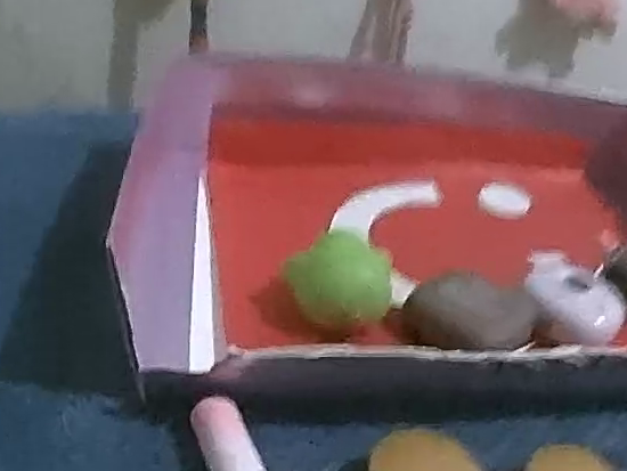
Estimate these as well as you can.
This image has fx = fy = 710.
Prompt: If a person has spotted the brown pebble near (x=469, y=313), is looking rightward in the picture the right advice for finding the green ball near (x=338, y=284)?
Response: no

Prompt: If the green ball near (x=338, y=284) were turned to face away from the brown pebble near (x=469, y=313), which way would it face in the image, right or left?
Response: left

